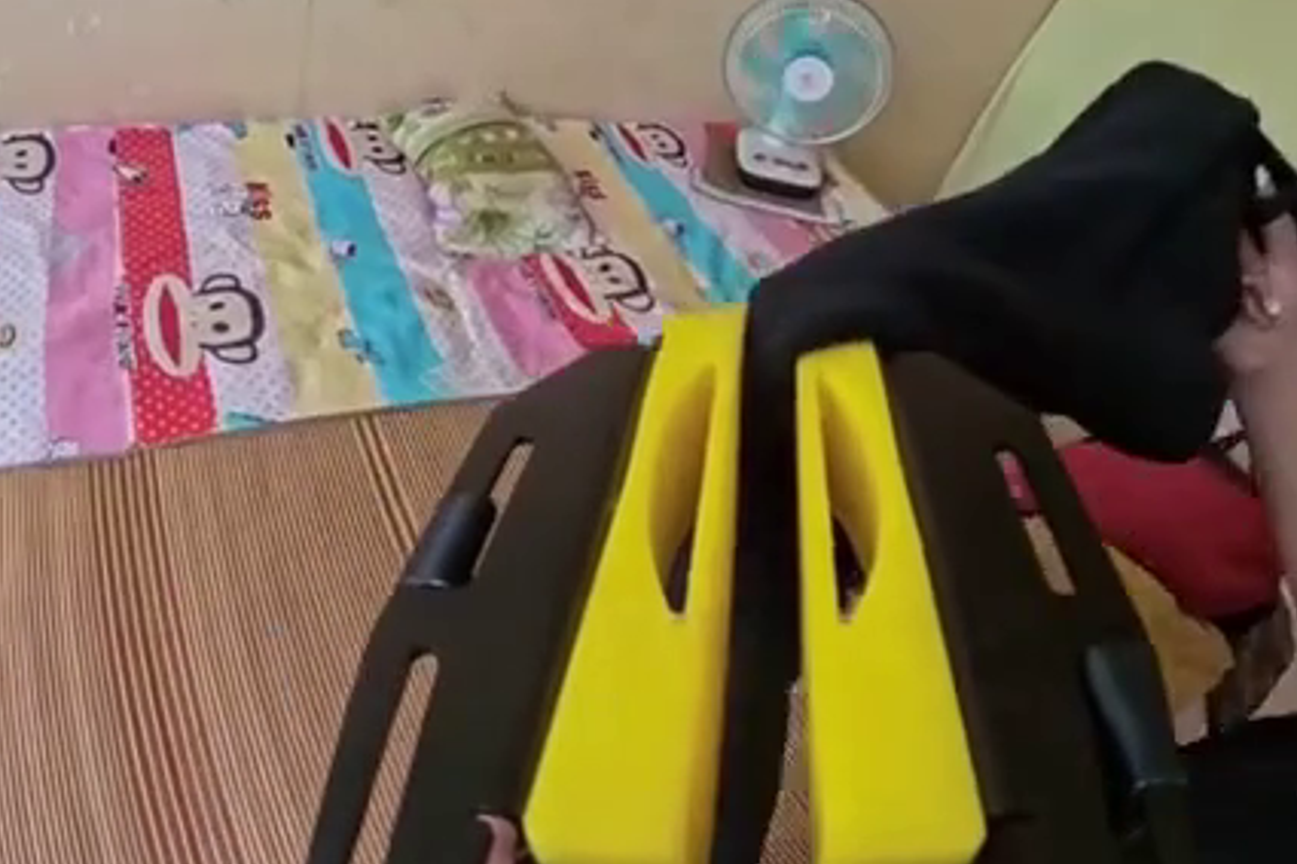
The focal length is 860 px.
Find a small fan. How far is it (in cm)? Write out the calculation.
Location: (807, 74)
Opposite edges: (730, 93), (886, 93)
Span in pixels = 886 - 730 = 156 px
Actual span ≈ 35.5 cm
Depth = focal length * actual span / span in pixels = 860 * 35.5 / 156 = 195.7 cm
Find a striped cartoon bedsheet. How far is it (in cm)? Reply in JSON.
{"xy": [318, 227], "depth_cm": 137.5}
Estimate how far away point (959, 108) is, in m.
2.68
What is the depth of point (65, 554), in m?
0.78
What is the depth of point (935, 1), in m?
2.32
